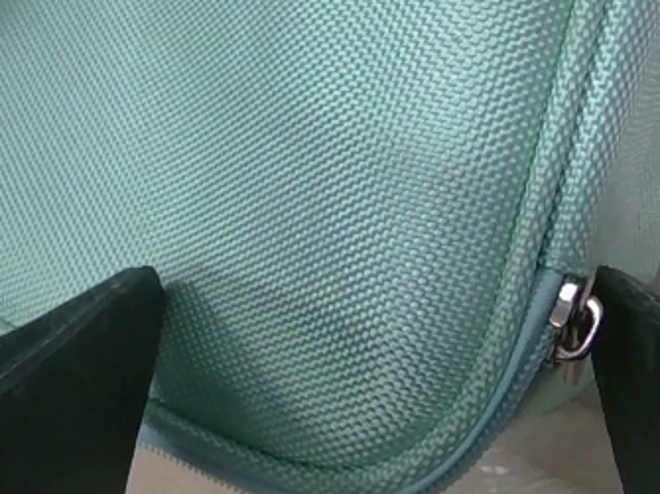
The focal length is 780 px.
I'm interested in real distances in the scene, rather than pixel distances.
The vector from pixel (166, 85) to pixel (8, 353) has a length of 72 millimetres.
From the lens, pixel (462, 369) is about 124 millimetres away.
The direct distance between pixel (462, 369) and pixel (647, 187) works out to 54 millimetres.
